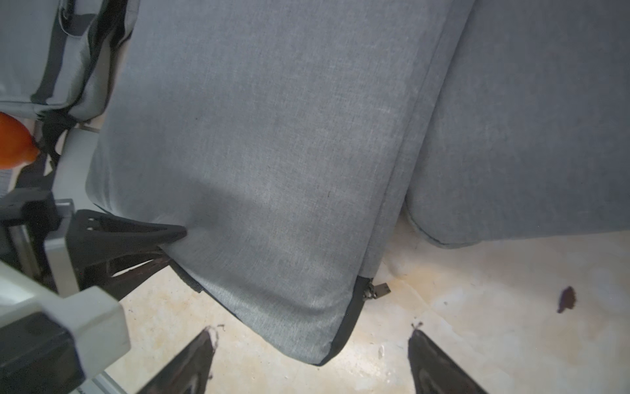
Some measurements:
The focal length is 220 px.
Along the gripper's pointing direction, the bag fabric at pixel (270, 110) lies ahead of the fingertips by 11.4 cm.
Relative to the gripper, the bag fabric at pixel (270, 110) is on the left.
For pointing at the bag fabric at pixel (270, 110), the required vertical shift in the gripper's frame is up.
